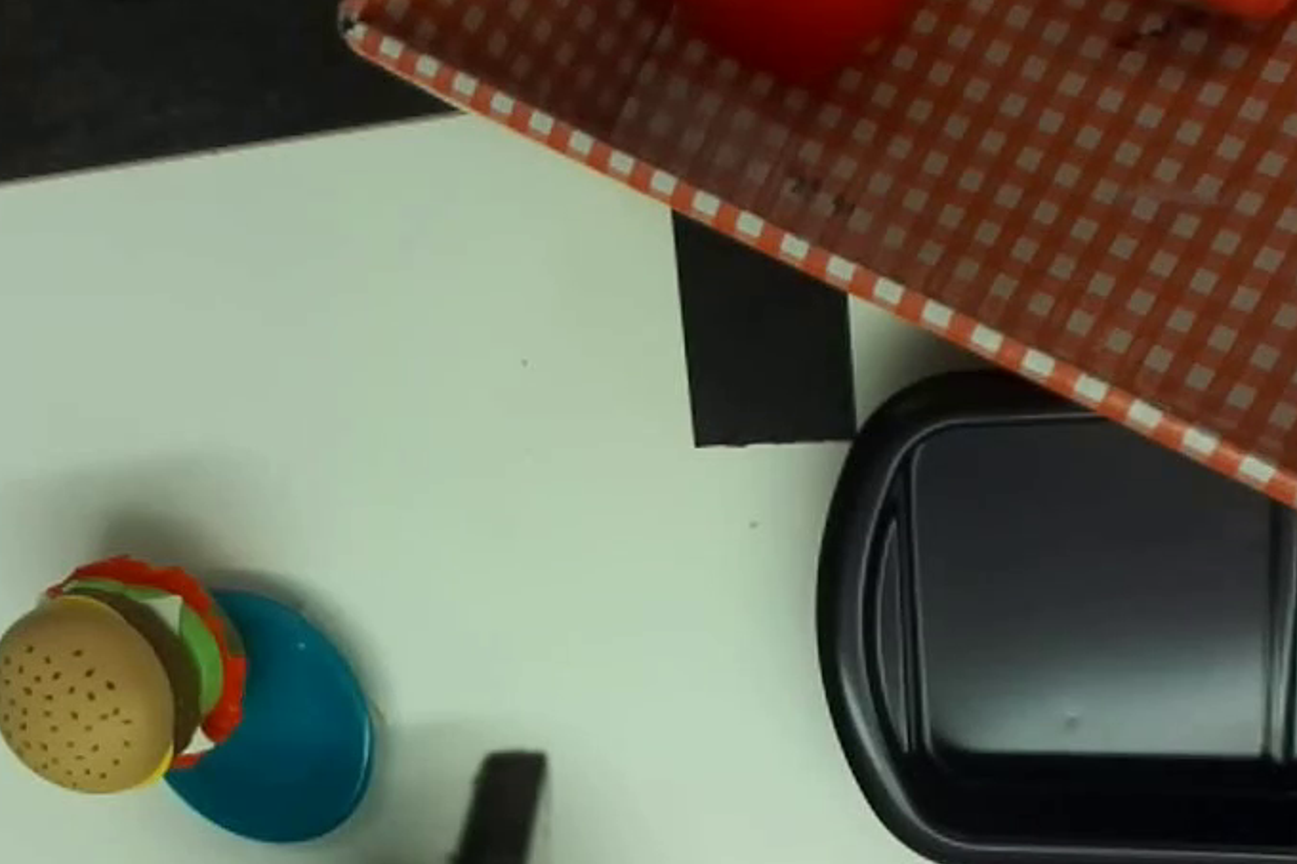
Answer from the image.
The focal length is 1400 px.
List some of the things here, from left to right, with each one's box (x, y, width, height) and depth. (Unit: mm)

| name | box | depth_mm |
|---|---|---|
| blue plate | [166, 589, 210, 254] | 507 |
| black tape strip | [673, 217, 183, 229] | 417 |

